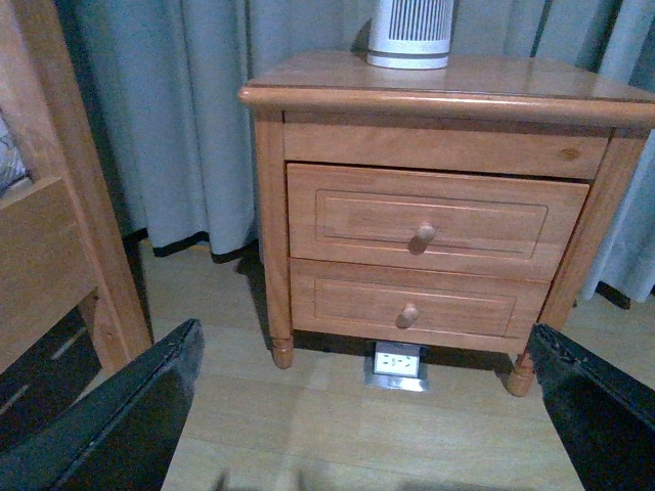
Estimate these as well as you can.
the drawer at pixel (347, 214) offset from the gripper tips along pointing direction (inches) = 16.0
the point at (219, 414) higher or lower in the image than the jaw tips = lower
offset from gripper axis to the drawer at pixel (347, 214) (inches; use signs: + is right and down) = [0.7, 6.1]
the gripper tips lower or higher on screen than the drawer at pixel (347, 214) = lower
